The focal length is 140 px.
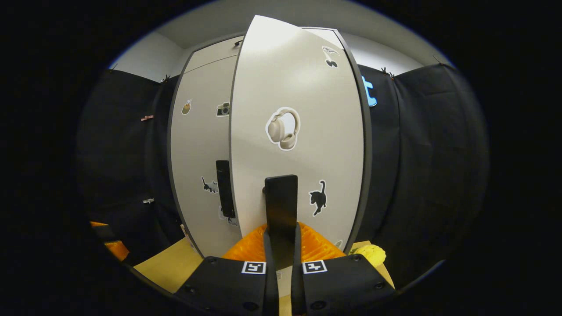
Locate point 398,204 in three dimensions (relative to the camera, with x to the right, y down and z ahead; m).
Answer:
(0.732, 0.308, 0.619)

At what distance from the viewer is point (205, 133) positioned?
277mm

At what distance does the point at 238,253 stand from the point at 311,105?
18.5cm

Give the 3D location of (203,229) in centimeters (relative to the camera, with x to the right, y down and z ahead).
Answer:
(-23.7, 23.3, 33.2)

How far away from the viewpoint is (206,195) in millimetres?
299

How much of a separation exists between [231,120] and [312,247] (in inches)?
5.38

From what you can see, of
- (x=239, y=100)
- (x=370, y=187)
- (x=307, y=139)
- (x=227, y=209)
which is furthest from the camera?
(x=370, y=187)

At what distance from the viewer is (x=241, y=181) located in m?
0.124

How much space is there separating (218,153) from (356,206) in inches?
12.09

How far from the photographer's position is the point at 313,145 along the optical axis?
0.162 meters

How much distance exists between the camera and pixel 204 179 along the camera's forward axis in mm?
292

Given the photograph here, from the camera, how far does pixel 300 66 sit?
143 millimetres

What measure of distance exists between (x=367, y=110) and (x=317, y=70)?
132mm

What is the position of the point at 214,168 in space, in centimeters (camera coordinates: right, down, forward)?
(-14.8, 1.8, 28.3)

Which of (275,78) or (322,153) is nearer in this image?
(275,78)

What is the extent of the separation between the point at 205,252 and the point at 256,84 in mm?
599

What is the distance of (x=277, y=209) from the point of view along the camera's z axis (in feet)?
0.371

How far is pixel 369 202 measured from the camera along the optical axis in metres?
0.707

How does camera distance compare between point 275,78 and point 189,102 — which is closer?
point 275,78

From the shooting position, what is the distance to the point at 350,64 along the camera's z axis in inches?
8.10

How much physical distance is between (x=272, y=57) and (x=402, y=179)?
934mm

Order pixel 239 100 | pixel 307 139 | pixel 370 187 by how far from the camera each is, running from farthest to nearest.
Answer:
pixel 370 187 > pixel 307 139 > pixel 239 100

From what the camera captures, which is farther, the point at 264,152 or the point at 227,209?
the point at 227,209
